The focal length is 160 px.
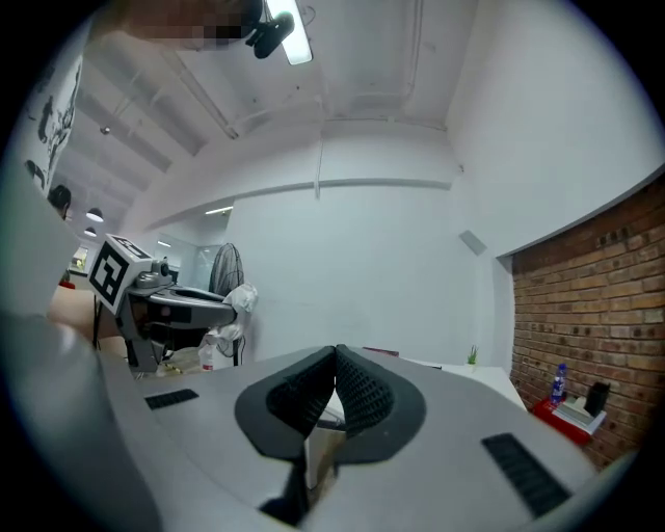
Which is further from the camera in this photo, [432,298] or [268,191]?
[268,191]

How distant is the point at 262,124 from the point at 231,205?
1.519 metres

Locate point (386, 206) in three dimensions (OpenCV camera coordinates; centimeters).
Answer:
(49.9, -55.5, 142.6)

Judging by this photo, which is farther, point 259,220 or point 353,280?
point 259,220

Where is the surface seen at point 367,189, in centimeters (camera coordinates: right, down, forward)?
(33.7, -75.7, 150.0)

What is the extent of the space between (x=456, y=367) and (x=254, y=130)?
3828 millimetres

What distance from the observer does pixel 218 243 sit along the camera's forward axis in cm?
465.8

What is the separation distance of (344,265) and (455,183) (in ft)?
4.748

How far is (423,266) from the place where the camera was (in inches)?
49.16

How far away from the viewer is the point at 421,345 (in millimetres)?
1109

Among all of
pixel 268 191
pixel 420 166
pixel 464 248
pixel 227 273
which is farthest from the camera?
pixel 268 191

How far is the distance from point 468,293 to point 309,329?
4.724 ft

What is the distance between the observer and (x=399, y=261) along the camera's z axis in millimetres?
1295

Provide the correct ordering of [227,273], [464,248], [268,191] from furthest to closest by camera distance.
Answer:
[268,191]
[464,248]
[227,273]

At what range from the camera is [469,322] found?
1067 millimetres

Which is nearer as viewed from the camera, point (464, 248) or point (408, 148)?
point (464, 248)

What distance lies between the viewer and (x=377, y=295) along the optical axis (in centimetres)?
126.5

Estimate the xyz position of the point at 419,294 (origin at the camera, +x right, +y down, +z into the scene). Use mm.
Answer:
(708, 258, 1205)

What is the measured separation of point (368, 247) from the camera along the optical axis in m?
1.368

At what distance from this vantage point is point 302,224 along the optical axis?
1530 mm

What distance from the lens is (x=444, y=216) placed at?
1306 millimetres

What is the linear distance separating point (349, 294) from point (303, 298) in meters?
0.408

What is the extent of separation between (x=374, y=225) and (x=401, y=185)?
562mm
